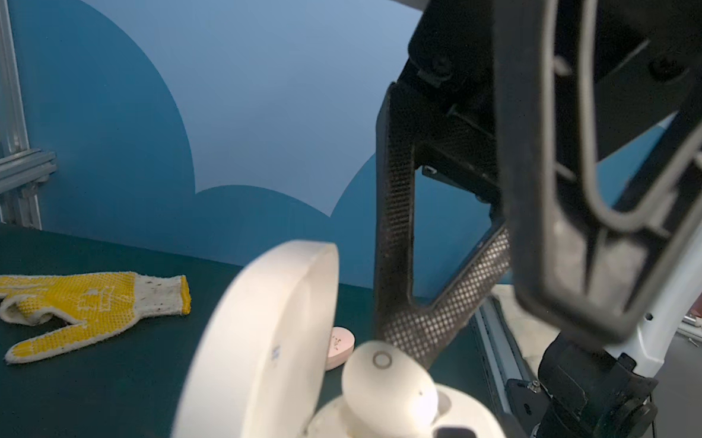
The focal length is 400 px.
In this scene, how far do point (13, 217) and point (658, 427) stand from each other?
3.093 ft

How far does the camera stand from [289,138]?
610 millimetres

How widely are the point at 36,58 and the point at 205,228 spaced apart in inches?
11.92

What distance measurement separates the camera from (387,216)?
12.0cm

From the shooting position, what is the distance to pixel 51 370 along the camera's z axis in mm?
431

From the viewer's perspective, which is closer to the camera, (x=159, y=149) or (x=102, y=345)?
(x=102, y=345)

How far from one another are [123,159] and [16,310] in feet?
0.791

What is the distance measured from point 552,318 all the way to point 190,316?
53.0cm

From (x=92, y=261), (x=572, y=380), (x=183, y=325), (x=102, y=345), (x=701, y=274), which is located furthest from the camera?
(x=92, y=261)

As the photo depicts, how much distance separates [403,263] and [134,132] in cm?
61.9

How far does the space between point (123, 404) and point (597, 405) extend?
1.437 ft

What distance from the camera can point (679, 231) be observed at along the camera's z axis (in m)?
0.054

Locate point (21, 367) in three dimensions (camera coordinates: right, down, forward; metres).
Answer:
(-0.320, 0.134, 0.430)

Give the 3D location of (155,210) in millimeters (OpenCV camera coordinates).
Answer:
(-304, -12, 668)

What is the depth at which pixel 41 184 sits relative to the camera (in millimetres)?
660

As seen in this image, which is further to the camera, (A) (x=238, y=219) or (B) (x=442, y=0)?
(A) (x=238, y=219)

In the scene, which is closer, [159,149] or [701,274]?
[701,274]

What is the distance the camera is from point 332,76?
1.875 feet

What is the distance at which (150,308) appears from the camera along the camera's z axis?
1.672 ft

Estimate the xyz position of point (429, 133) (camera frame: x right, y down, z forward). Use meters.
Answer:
(0.026, -0.026, 0.128)

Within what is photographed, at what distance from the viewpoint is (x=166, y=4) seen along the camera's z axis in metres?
0.550

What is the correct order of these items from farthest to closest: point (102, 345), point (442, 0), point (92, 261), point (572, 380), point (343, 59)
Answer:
1. point (92, 261)
2. point (343, 59)
3. point (102, 345)
4. point (572, 380)
5. point (442, 0)

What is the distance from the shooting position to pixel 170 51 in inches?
22.64
